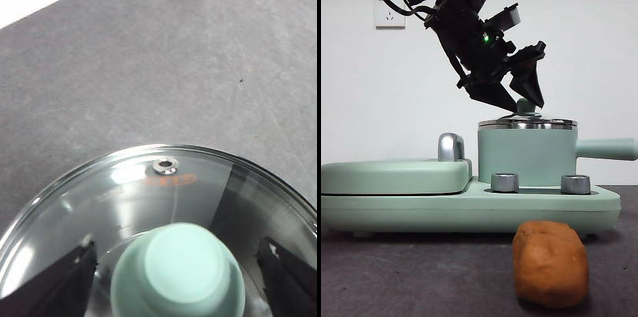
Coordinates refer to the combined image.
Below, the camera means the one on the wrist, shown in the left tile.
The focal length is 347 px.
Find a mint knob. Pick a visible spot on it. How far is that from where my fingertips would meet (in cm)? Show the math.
Where the fingertips would meet: pixel (180, 250), depth ≈ 12.3 cm
Mint knob: pixel (178, 282), depth ≈ 10.8 cm
Ahead = object depth - fingertip depth = 10.8 - 12.3 = -1.5 cm
Right of the fingertips ≈ -0.1 cm
Down from the fingertips ≈ 0.6 cm
Straight-line distance = √(ahead² + right² + down²) = √((-1.5)² + (-0.1)² + 0.6²) = 1.6 cm
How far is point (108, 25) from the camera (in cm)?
47.9
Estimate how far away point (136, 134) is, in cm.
37.6
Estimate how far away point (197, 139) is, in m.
0.379
